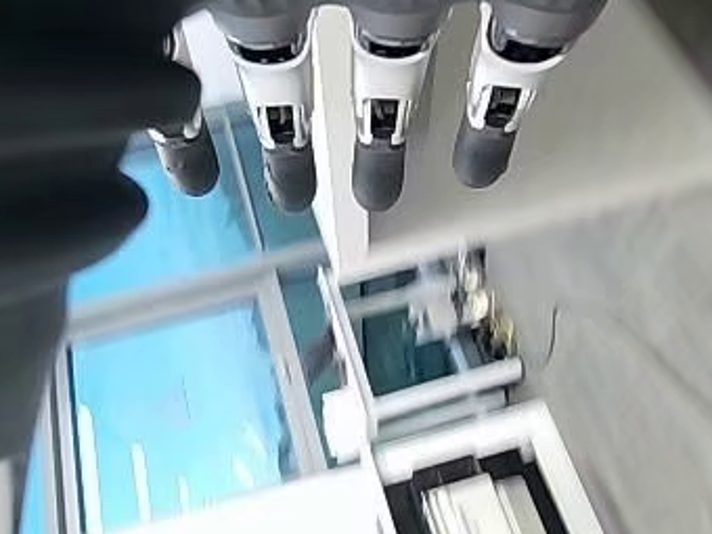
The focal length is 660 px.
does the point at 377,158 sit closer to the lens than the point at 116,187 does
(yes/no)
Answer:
No
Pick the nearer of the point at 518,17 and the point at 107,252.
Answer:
The point at 107,252
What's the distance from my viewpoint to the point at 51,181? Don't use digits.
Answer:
Seven centimetres
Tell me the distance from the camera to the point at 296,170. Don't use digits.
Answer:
Twenty centimetres
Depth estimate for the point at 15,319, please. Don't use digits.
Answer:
Eight centimetres
